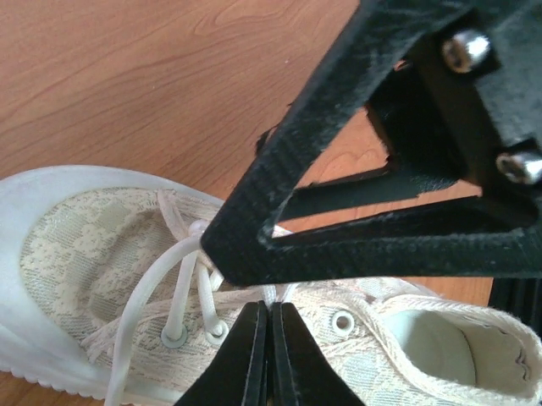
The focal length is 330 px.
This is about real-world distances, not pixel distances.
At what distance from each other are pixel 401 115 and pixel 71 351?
0.135m

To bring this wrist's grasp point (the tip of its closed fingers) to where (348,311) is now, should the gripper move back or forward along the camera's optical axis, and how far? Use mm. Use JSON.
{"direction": "forward", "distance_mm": 30}

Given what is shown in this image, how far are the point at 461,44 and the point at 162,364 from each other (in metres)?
0.121

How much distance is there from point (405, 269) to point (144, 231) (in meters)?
0.116

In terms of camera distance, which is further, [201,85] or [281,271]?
[201,85]

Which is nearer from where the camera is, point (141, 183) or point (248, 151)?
point (141, 183)

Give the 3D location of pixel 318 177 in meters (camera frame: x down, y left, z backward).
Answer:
(-0.020, -0.038, -0.247)

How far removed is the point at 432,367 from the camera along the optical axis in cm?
16.1

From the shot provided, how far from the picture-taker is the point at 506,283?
0.901ft

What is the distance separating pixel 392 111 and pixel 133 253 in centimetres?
11.8

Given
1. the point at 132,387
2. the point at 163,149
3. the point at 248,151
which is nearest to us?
the point at 132,387

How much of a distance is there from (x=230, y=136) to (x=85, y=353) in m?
0.162

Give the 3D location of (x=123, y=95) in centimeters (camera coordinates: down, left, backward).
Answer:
(-7.2, 9.5, -21.6)

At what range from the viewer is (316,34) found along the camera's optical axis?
331 millimetres

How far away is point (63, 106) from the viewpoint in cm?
19.7

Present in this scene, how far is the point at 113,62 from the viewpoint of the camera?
22.5cm

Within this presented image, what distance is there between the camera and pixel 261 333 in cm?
7.5

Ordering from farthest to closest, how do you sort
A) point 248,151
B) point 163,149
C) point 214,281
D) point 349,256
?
point 248,151
point 163,149
point 214,281
point 349,256

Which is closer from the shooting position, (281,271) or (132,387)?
(281,271)

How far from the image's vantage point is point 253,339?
0.233ft

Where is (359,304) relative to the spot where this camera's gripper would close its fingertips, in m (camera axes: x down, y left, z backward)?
(0.003, -0.034, -0.029)

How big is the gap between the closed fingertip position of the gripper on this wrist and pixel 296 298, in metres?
0.030

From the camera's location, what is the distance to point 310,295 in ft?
0.409

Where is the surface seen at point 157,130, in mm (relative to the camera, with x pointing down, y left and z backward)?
(-48, 72, -214)

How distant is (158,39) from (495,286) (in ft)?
1.088

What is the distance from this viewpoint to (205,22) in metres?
0.277

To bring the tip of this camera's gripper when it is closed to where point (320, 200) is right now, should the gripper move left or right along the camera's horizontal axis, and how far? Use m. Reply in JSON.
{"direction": "right", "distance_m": 0.018}
